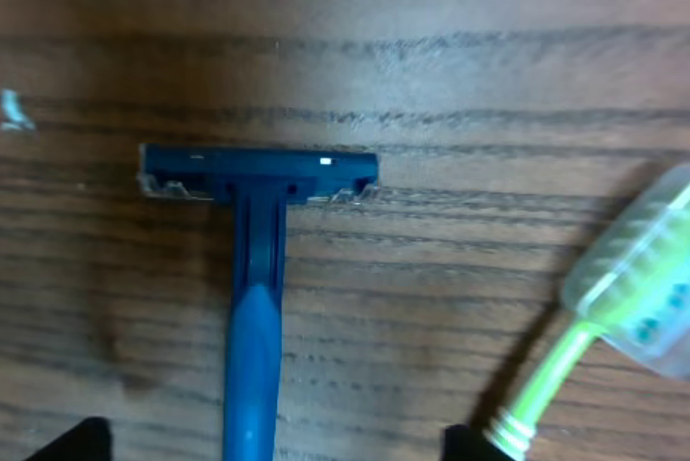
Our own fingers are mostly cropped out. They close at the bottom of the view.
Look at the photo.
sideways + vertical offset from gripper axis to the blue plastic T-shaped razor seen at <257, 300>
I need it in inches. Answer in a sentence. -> Adjust 0.1 inches left and 1.2 inches up.
